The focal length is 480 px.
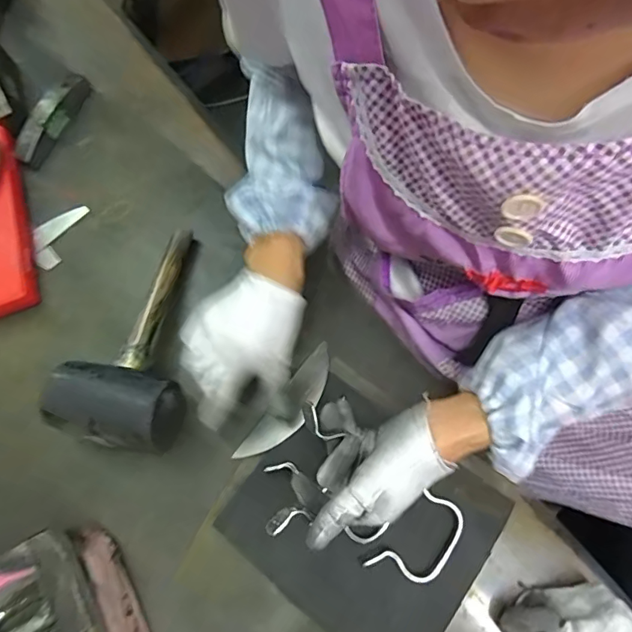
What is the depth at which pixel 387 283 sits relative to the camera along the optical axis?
0.45 meters

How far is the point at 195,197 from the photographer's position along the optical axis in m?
0.57

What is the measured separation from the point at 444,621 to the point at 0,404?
48.8 cm

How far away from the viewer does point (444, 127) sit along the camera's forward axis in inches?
9.10

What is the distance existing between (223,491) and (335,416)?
161 millimetres

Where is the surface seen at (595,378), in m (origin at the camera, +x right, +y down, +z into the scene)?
(0.189, 0.042, 0.323)

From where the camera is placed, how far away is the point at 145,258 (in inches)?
21.28

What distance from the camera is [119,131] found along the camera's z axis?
2.072 feet

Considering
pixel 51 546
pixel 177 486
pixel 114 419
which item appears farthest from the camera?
pixel 177 486

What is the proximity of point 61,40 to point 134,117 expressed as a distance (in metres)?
0.28

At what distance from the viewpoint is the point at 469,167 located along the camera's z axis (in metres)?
0.23

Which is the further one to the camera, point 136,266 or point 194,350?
point 136,266

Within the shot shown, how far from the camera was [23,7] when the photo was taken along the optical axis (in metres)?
0.75

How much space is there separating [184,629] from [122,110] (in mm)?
616

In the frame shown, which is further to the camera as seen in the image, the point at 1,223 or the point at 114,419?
the point at 1,223

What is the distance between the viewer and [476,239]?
29.0 centimetres

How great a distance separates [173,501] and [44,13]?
0.79 meters

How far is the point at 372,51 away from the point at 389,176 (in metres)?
0.07

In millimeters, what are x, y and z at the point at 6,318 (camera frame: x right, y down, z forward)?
(-354, 3, 542)

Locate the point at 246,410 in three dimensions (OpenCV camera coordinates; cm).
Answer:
(-7.0, 9.5, 47.3)

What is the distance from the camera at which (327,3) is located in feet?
0.77

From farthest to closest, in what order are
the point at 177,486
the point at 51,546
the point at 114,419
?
the point at 177,486
the point at 114,419
the point at 51,546

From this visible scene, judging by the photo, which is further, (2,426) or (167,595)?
(2,426)
